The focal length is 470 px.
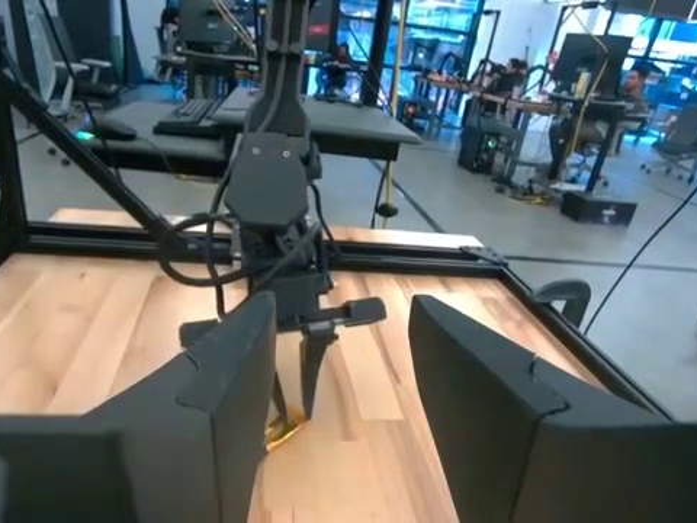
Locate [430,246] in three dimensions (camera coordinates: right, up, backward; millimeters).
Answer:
(137, 26, -814)

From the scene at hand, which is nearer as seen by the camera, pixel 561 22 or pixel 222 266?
pixel 222 266

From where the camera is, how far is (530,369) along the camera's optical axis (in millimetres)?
72

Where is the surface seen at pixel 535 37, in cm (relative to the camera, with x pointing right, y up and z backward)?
(187.6, 227.4, -492.0)

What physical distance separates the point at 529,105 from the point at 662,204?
174.1 cm

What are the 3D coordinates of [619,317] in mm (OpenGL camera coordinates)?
(1411, -294, -2578)

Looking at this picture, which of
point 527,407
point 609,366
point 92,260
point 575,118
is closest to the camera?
point 527,407

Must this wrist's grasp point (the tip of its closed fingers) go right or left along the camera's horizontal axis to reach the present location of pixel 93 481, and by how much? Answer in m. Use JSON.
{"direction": "left", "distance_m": 0.020}

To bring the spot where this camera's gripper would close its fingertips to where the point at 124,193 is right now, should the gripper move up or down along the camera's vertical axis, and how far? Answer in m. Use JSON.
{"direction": "up", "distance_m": 0.109}

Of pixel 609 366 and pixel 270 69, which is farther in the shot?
pixel 609 366

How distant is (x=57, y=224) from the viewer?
2.144 feet

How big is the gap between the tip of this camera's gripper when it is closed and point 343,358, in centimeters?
41.3

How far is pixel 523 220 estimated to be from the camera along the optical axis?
12.759 feet

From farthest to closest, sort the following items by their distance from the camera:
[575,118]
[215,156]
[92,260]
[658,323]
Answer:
1. [575,118]
2. [658,323]
3. [215,156]
4. [92,260]

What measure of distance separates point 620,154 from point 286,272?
598.1cm

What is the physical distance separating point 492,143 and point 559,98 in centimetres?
92.7

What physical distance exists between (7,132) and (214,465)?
2.131 ft

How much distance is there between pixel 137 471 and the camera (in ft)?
0.12

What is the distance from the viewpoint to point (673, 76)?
4765mm

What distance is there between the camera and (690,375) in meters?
2.17

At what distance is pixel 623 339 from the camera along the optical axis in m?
2.37

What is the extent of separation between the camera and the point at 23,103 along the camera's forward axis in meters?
0.53

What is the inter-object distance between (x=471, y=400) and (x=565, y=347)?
595 mm

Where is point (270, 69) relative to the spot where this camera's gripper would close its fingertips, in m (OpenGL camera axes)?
(-0.074, 0.197, -0.321)

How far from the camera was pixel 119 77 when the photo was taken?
3.69 metres

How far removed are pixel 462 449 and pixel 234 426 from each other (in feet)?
0.13

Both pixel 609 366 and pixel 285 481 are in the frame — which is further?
pixel 609 366
